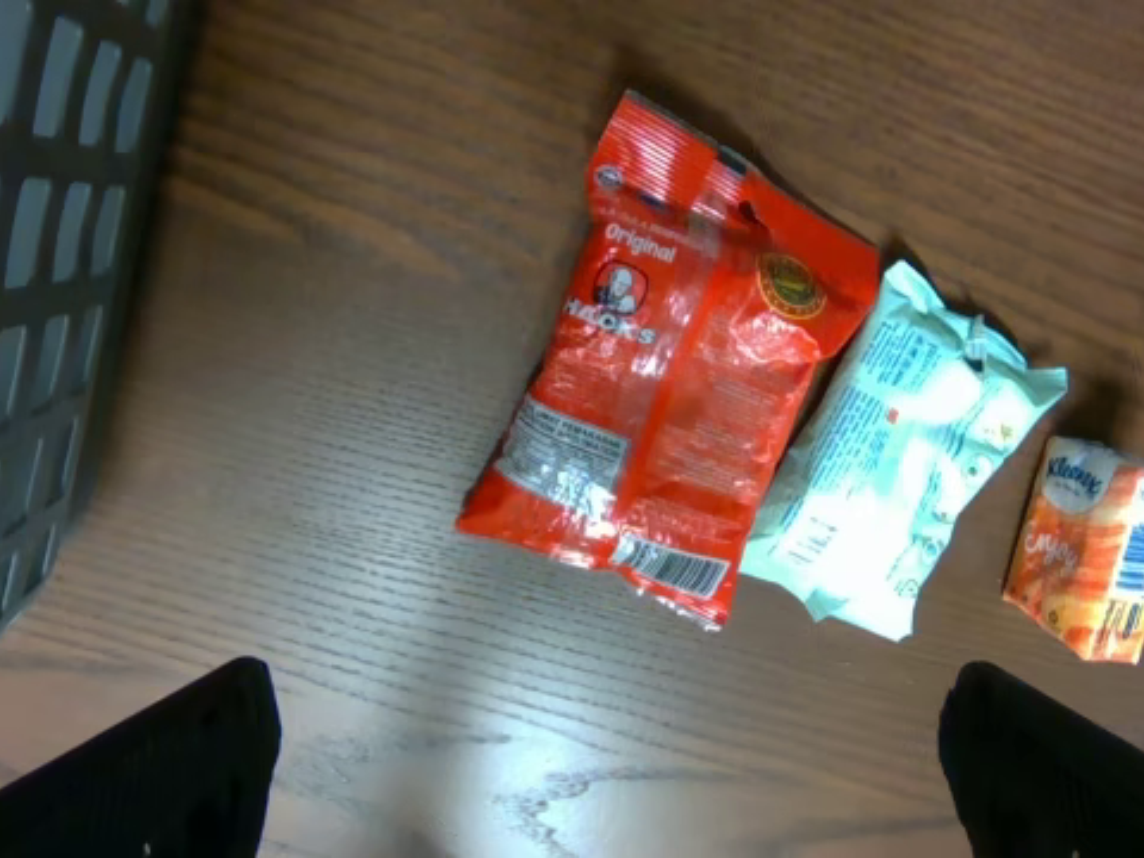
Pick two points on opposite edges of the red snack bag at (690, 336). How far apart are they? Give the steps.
Real span ≈ 15.0 cm
Opposite edges: (602, 567), (755, 171)
Span in the image = √((755 - 602)² + (567 - 171)²) = 425 px
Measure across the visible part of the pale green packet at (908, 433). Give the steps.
Real span ≈ 12.7 cm
Opposite edges: (801, 600), (981, 322)
Span in the image = √((981 - 801)² + (600 - 322)²) = 331 px
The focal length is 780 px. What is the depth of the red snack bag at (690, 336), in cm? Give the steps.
Depth = focal length × real span / span in the image = 780 × 15.0 / 425 = 27.5 cm
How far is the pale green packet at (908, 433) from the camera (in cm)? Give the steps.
Depth = focal length × real span / span in the image = 780 × 12.7 / 331 = 29.9 cm
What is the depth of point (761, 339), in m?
0.27
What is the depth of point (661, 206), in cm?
26.0
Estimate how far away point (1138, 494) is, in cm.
26.9
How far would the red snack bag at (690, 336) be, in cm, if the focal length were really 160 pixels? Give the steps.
Depth = focal length × real span / span in the image = 160 × 15.0 / 425 = 5.6 cm
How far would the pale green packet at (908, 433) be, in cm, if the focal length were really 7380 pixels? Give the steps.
Depth = focal length × real span / span in the image = 7380 × 12.7 / 331 = 283.2 cm
